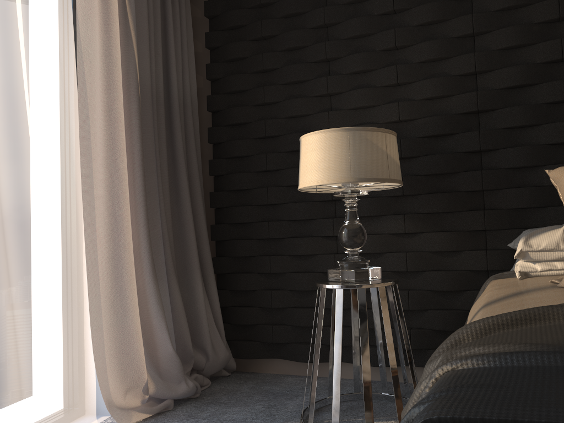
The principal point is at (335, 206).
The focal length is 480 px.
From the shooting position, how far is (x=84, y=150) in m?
2.09

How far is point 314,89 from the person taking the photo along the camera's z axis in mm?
2754

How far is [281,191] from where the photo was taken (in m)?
2.80

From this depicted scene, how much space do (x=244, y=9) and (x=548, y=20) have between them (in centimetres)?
171

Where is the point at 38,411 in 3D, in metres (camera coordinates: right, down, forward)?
(-1.12, 0.77, 1.84)

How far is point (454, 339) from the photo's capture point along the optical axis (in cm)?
100

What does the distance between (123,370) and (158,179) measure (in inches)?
37.1

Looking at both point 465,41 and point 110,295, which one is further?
point 465,41

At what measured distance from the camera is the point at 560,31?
2346 mm

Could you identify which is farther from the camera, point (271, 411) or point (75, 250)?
point (271, 411)

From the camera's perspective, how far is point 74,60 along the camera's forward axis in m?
2.10

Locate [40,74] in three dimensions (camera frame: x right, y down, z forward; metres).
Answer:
(-1.16, -0.52, 1.91)

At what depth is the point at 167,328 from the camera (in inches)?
90.6

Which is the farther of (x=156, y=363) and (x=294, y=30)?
(x=294, y=30)

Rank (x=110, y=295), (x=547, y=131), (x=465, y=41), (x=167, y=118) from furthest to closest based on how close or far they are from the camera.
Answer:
(x=167, y=118) > (x=465, y=41) > (x=547, y=131) > (x=110, y=295)

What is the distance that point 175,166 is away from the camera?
271cm

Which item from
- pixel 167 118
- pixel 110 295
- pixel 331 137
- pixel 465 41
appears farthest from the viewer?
pixel 167 118

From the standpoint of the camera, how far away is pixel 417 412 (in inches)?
26.6

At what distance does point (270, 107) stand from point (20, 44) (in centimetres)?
134

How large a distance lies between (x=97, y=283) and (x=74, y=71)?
925 mm

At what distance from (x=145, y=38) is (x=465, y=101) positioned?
1.68 m

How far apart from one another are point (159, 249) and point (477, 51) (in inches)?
75.1

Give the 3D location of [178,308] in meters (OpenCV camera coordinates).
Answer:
(-0.81, 0.53, 2.51)
